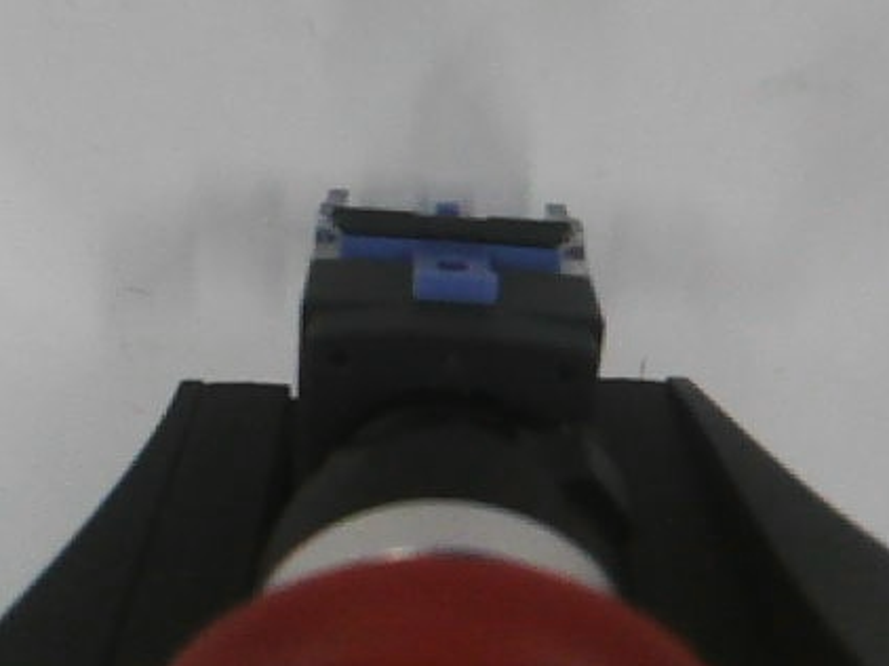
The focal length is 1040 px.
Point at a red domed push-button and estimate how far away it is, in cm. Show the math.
Position in the image: (428, 637)
Opposite edges: (196, 638), (675, 638)
Apparent size = 675 - 196 = 479 px
True size ≈ 2.9 cm
Distance from the camera = focal length × true size / apparent size = 1040 × 2.9 / 479 = 6.3 cm
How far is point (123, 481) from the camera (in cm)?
9.7
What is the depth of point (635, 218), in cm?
15.5
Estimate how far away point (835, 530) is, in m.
0.09
